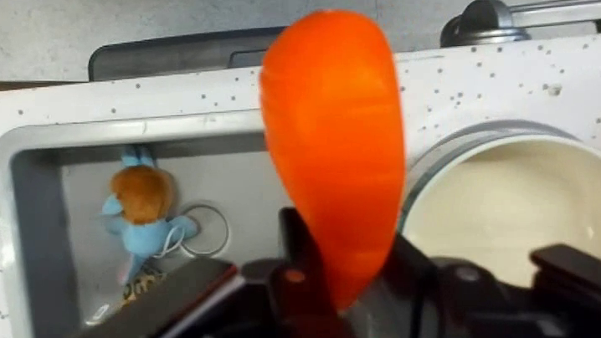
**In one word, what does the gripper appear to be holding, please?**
Carrot

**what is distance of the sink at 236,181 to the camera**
44.8 centimeters.

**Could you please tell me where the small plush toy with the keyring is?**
The plush toy is in the grey sink.

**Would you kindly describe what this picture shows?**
A gripper holds an orange carrot-like object above a speckled counter, with a plush toy in a grey basin on the left and a cream-coloured pot on the right.

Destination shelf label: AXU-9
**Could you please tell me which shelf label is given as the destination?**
The destination shelf label is AXU-9.

